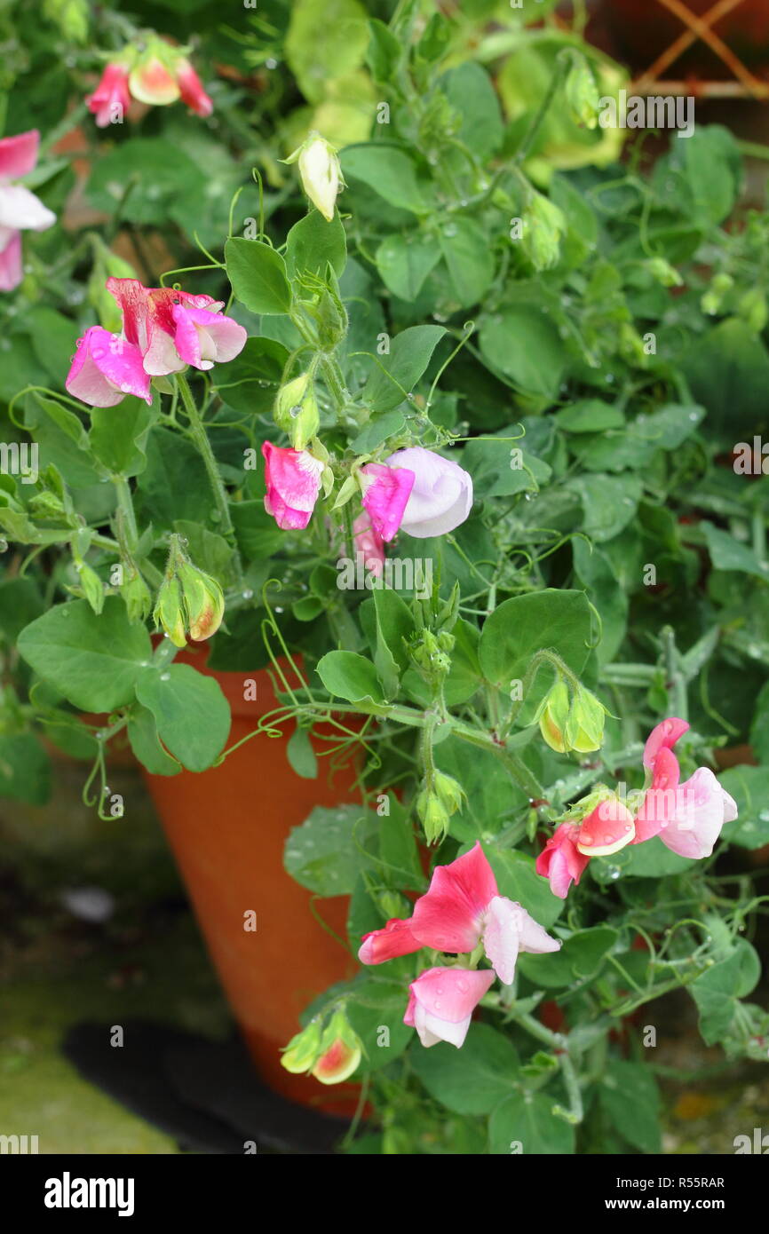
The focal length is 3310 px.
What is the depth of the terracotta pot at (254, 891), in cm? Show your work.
Edge pixels: (180, 651), (350, 1119)
Actual size ≈ 14.7 cm
Size in the image = √((350 - 180)² + (1119 - 651)²) = 498 px
Distance from the camera = focal length · actual size / size in the image = 3310 · 14.7 / 498 = 97.7 cm
